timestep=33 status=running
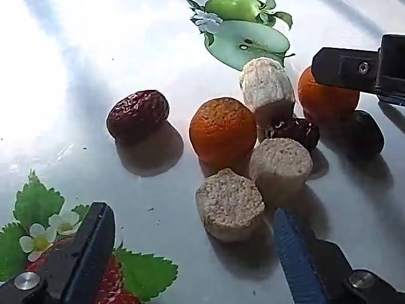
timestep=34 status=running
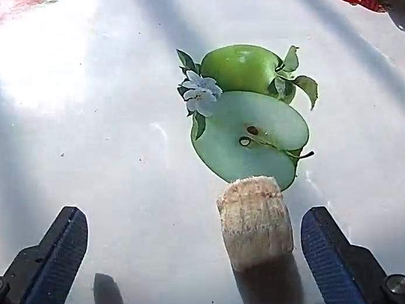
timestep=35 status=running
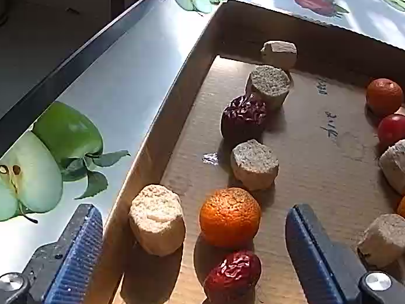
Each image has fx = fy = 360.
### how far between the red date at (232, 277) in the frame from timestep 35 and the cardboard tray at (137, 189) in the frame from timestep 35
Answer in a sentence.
A straight line from the red date at (232, 277) in the frame from timestep 35 to the cardboard tray at (137, 189) in the frame from timestep 35 would be 6.4 cm long.

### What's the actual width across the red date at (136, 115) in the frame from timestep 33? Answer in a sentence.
Width-wise, the red date at (136, 115) in the frame from timestep 33 comes in at 2.2 cm.

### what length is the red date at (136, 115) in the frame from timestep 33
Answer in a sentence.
Judging from the image, the red date at (136, 115) in the frame from timestep 33 is about 3.2 cm long.

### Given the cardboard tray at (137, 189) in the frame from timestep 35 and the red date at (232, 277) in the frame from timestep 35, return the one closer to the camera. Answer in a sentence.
Out of the cardboard tray at (137, 189) in the frame from timestep 35 and the red date at (232, 277) in the frame from timestep 35, closest to the camera is the red date.

